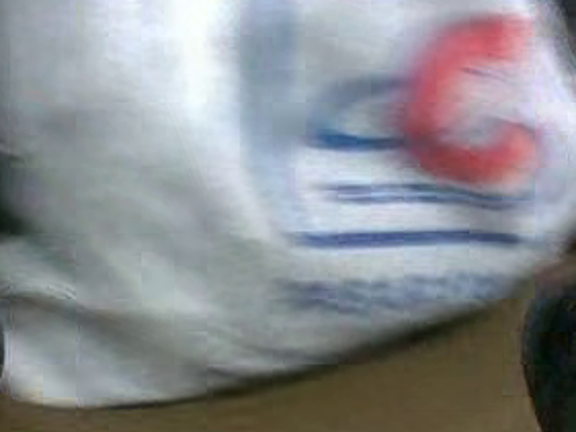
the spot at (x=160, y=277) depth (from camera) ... 28.4 cm
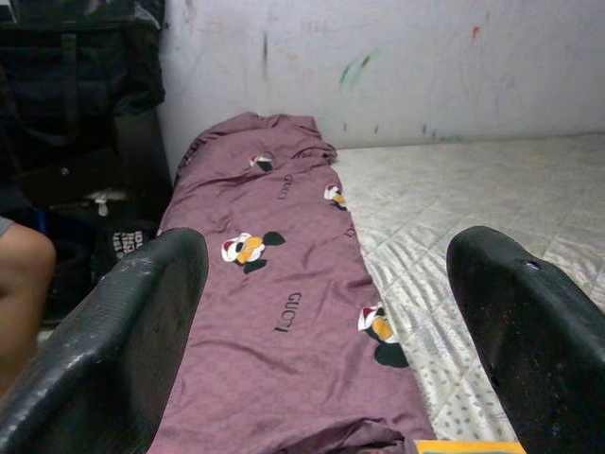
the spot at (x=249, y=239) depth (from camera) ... 81.0 cm
